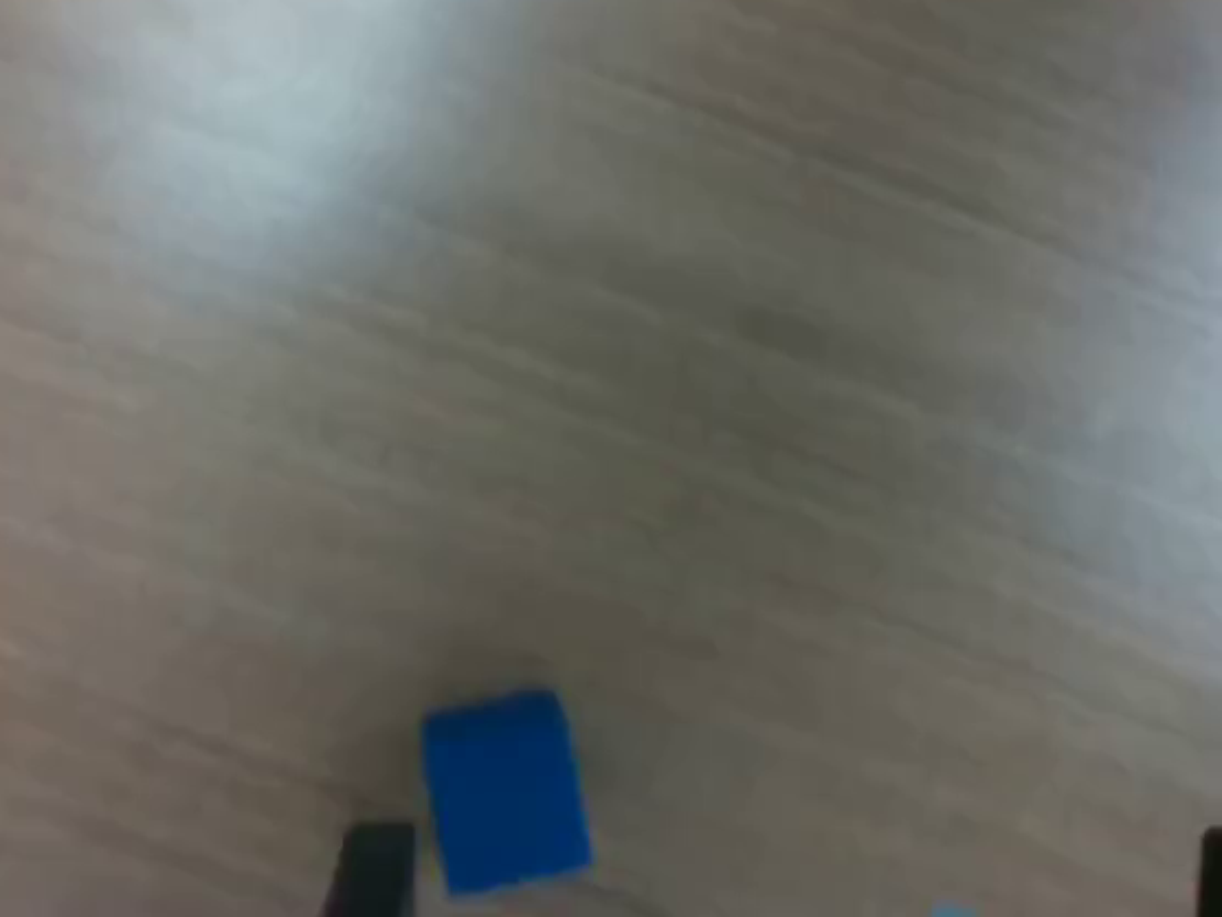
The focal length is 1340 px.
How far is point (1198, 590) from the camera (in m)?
0.263
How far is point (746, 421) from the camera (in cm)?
25.8
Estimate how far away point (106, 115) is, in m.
0.253
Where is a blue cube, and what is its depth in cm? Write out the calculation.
Pixel: (502, 768)
Opposite edges: (433, 806), (577, 776)
Apparent size = √((577 - 433)² + (806 - 776)²) = 147 px
Actual size ≈ 2.5 cm
Distance = focal length · actual size / apparent size = 1340 · 2.5 / 147 = 22.8 cm
